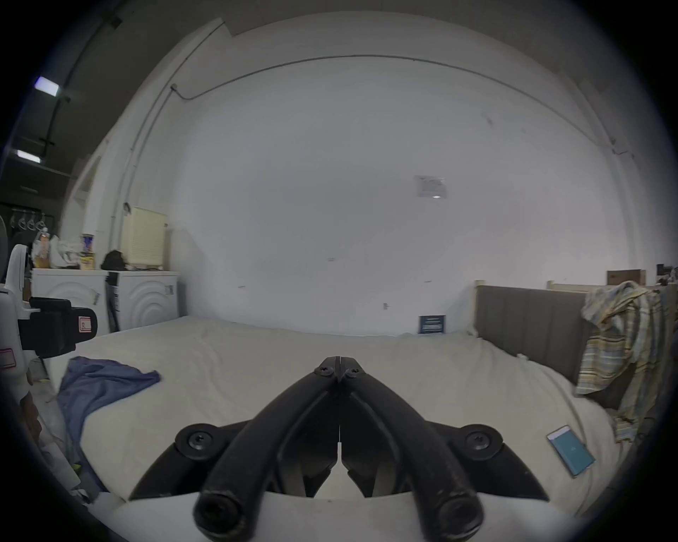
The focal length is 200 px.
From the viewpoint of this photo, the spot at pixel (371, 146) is 124.0 centimetres away.
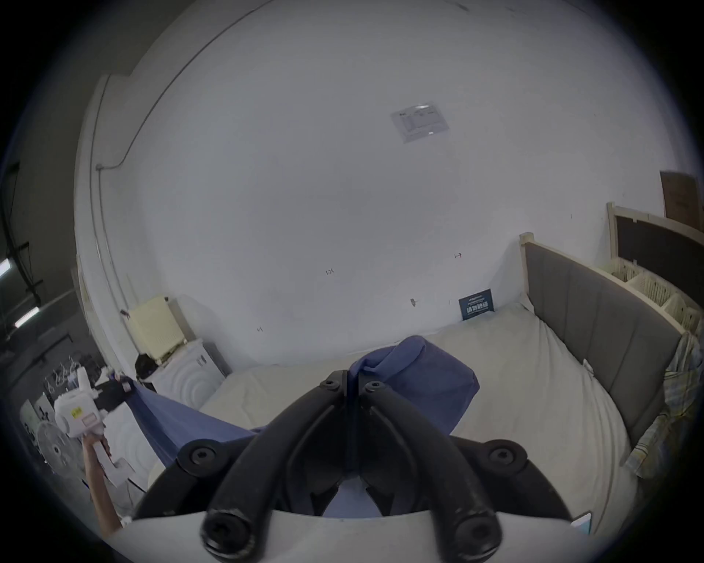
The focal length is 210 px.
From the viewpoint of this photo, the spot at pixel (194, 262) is 124.5 centimetres away.
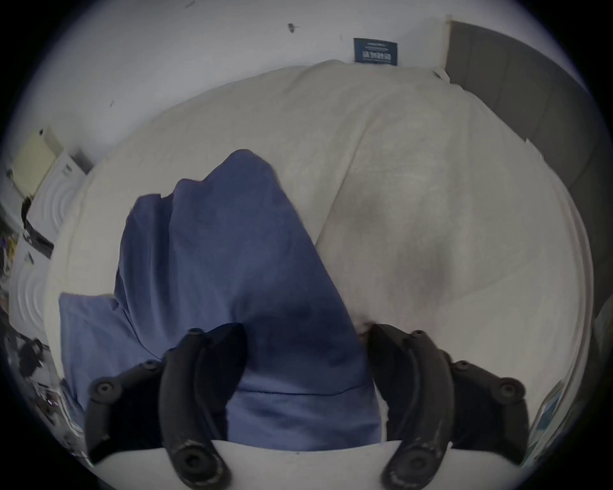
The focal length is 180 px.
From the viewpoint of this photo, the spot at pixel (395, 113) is 18.2 centimetres away.
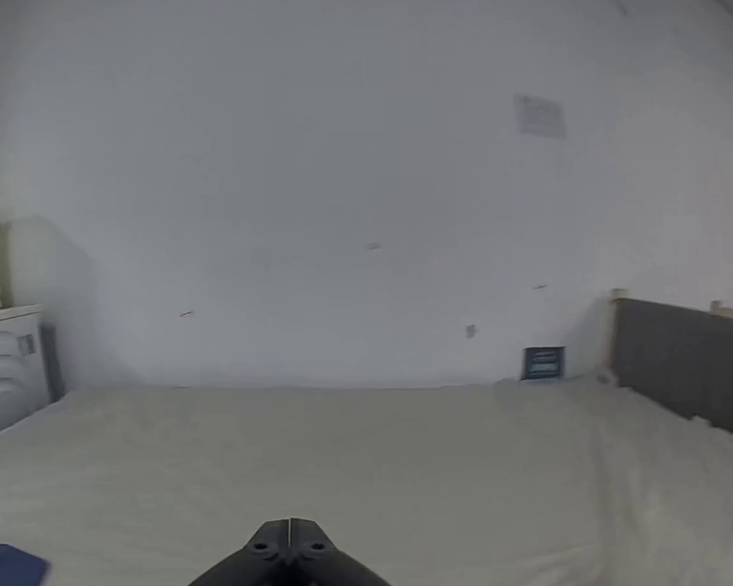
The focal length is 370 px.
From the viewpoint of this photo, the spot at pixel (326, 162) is 120.6 centimetres away.
